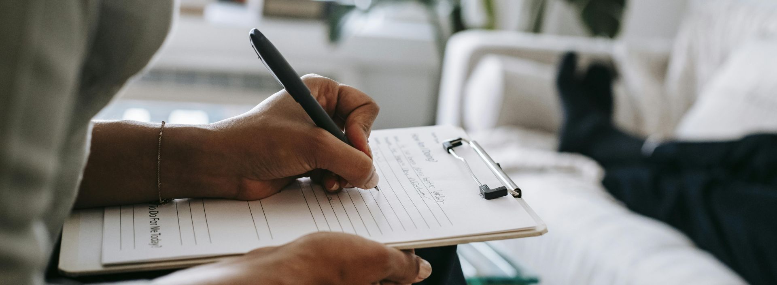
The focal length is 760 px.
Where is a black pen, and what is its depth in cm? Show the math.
Pixel: (294, 83)
Edge pixels: (250, 32), (379, 189)
Size in the image = sqrt((379 - 250)^2 + (189 - 32)^2) = 203 px
Real size ≈ 13.6 cm
Depth = focal length * real size / size in the image = 760 * 13.6 / 203 = 50.9 cm
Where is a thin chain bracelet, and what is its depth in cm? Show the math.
Pixel: (160, 168)
Edge pixels: (161, 205), (162, 121)
Size in the image = sqrt((162 - 161)^2 + (205 - 121)^2) = 84 px
Real size ≈ 5.7 cm
Depth = focal length * real size / size in the image = 760 * 5.7 / 84 = 51.6 cm
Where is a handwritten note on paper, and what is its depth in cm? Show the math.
Pixel: (311, 207)
Edge pixels: (102, 241), (497, 182)
Size in the image = sqrt((497 - 102)^2 + (241 - 182)^2) = 399 px
Real size ≈ 26.6 cm
Depth = focal length * real size / size in the image = 760 * 26.6 / 399 = 50.7 cm
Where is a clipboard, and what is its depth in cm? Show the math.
Pixel: (90, 228)
Edge pixels: (59, 259), (521, 197)
Size in the image = sqrt((521 - 59)^2 + (259 - 197)^2) = 466 px
Real size ≈ 28.9 cm
Depth = focal length * real size / size in the image = 760 * 28.9 / 466 = 47.1 cm
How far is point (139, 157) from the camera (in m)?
0.524
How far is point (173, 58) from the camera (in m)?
1.716
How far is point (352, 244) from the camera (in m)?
0.444
